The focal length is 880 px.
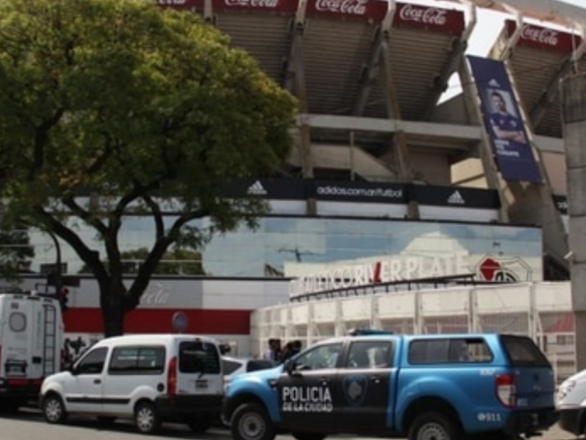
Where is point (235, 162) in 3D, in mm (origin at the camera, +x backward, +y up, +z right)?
(-22286, 1463, -1464)

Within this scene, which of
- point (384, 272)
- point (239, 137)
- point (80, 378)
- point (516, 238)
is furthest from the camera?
point (516, 238)

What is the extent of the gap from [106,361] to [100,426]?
1464mm

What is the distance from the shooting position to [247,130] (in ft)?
73.9

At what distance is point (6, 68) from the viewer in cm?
2212

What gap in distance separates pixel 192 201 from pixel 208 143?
1755mm

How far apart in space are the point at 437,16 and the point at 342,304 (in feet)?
128

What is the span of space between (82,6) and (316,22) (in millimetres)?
40847

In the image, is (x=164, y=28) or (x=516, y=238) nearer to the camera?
(x=164, y=28)

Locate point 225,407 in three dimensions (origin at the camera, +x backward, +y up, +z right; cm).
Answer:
(-1452, -308, -111)

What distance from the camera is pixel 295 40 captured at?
62.1 meters

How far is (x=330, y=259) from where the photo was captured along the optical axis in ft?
167

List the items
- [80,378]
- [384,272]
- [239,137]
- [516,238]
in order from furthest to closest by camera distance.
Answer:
[516,238] → [384,272] → [239,137] → [80,378]

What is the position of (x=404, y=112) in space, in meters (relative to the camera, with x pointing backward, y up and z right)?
(-71.68, 8.72, 9.02)

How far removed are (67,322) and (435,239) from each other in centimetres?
2221

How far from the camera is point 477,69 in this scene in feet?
209

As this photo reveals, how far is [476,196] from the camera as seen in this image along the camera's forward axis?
191 ft

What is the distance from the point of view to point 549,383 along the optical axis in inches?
496

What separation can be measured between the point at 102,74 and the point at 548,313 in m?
12.4

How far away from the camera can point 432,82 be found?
69333 mm

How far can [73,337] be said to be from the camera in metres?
45.4

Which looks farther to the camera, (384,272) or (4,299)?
(384,272)

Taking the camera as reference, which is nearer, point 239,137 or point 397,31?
point 239,137
